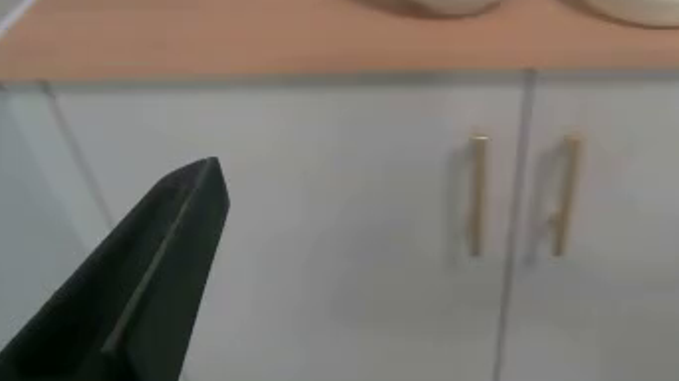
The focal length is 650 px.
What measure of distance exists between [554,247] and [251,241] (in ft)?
0.901

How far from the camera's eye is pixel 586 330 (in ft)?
2.152

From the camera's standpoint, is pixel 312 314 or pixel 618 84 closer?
pixel 618 84

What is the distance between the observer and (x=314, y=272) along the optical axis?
0.622 meters

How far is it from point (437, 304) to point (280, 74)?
0.962ft

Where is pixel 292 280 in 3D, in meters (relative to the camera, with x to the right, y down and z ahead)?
(-0.043, 0.087, 0.633)

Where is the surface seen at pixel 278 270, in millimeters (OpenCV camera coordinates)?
(-55, 76, 623)

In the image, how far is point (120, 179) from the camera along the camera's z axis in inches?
22.08

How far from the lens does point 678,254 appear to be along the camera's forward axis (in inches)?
22.40

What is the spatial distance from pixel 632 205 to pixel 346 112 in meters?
0.259

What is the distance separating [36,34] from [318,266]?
0.296 meters

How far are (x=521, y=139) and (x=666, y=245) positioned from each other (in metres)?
0.192

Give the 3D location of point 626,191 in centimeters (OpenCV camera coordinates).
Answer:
(24.2, 0.1, 52.4)

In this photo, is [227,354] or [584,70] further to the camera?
[227,354]

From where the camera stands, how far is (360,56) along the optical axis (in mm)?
454

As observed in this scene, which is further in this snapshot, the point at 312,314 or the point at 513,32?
the point at 312,314

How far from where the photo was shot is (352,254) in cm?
60.0

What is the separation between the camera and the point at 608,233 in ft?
1.830

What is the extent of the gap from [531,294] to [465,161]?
0.613 ft

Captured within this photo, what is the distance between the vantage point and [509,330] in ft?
2.179

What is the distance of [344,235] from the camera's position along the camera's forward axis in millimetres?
585
